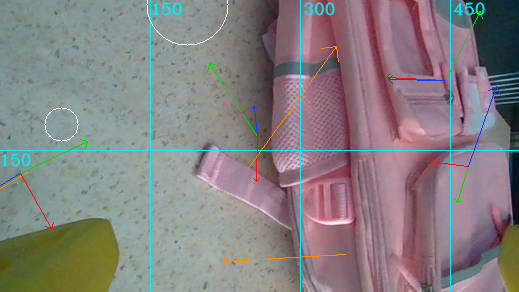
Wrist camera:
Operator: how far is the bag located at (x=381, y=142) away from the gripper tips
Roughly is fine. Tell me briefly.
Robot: 20 centimetres, roughly.
